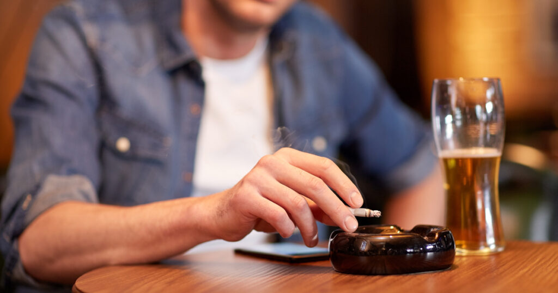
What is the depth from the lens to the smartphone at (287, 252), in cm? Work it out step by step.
Edge pixels: (234, 248), (329, 257)
Actual span across the line of sight ≈ 13.8 cm
Span in the image = √((329 − 234)² + (257 − 248)²) = 95 px
Focal length ≈ 570 px
Depth = focal length × actual span ÷ span in the image = 570 × 13.8 ÷ 95 = 82.8 cm
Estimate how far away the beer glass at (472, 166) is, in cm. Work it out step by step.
Edge pixels: (465, 78), (474, 254)
Actual span across the line of sight ≈ 24.7 cm
Span in the image = √((474 − 465)² + (254 − 78)²) = 176 px
Depth = focal length × actual span ÷ span in the image = 570 × 24.7 ÷ 176 = 80.0 cm
